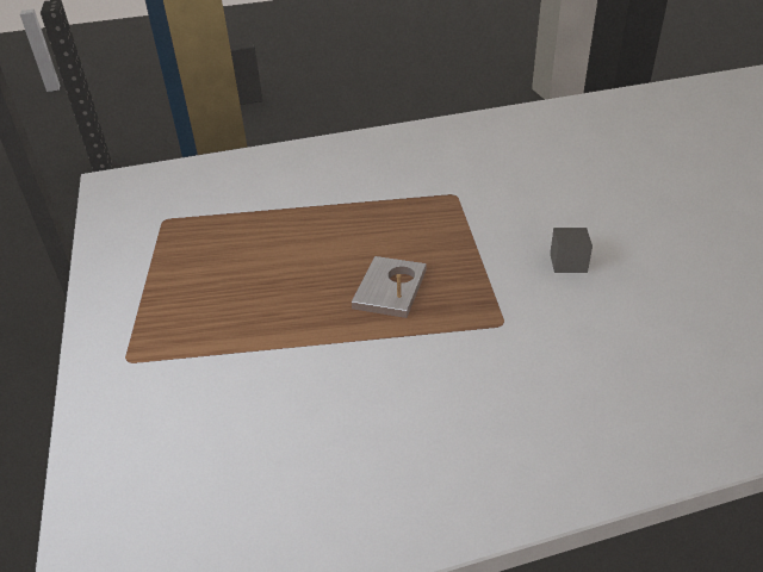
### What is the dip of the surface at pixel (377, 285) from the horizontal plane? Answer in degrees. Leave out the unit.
0

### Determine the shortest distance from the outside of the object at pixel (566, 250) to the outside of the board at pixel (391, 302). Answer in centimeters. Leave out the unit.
15.7

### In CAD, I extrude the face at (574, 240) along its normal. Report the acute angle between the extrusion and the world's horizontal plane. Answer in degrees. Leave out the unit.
89

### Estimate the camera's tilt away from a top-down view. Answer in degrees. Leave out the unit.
52

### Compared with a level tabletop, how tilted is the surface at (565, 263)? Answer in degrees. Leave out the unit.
90

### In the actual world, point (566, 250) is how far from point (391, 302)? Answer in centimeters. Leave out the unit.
22.0

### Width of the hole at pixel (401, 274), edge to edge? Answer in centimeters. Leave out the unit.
3.3

